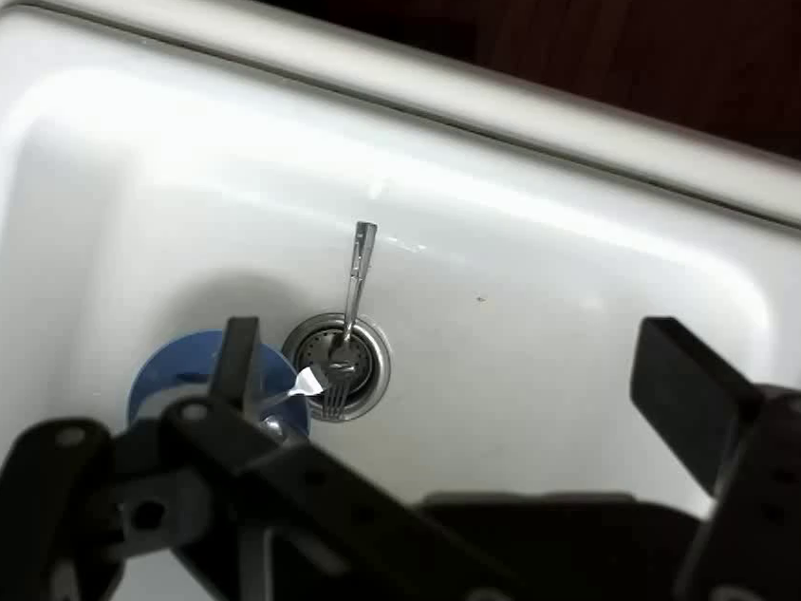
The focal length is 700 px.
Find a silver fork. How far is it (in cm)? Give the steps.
Pixel: (340, 370)
Endpoints: (331, 418), (370, 223)
Apparent span = √((370 - 331)² + (418 - 223)²) = 199 px
True span ≈ 20.4 cm
Distance = focal length × true span / apparent span = 700 × 20.4 / 199 = 71.8 cm
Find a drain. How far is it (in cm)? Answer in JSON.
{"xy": [307, 347], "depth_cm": 70.8}
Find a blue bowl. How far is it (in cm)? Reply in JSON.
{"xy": [180, 366], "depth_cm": 66.5}
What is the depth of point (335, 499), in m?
0.087
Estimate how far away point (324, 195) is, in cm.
67.5
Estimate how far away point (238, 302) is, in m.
0.701
